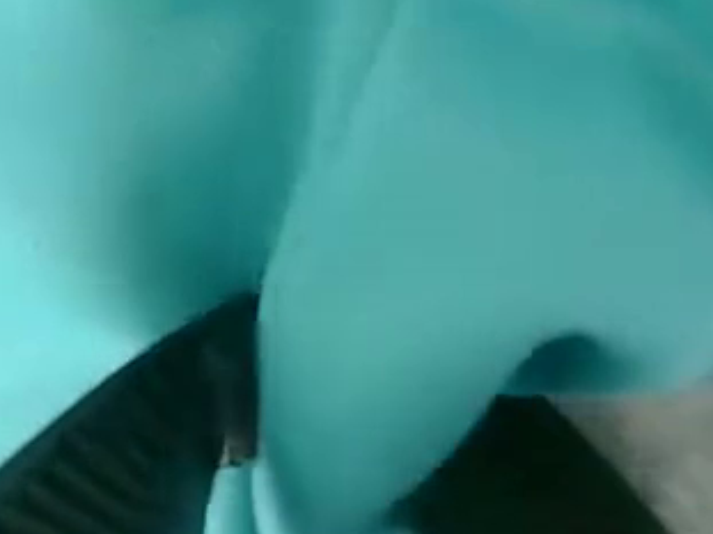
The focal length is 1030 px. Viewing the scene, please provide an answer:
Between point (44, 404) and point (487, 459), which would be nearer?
point (487, 459)

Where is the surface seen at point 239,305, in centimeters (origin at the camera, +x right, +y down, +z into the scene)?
(-1.4, 0.5, 12.6)

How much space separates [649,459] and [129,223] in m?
0.067

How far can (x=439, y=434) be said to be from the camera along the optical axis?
114 mm

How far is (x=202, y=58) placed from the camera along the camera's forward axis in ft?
0.367

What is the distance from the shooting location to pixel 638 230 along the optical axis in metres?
0.107

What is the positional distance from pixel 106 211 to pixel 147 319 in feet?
0.051

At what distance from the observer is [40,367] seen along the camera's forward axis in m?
0.137

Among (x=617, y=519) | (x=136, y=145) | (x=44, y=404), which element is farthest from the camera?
(x=44, y=404)

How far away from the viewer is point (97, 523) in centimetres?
9.5

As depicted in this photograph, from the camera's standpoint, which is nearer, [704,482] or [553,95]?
[553,95]

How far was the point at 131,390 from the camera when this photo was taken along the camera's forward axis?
0.111 meters

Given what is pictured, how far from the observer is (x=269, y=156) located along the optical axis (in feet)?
0.382

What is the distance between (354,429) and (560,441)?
0.075 feet

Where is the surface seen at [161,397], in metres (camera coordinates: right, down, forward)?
(-0.021, 0.014, 0.112)

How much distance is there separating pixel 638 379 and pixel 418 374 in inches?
0.96

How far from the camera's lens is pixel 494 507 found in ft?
0.324
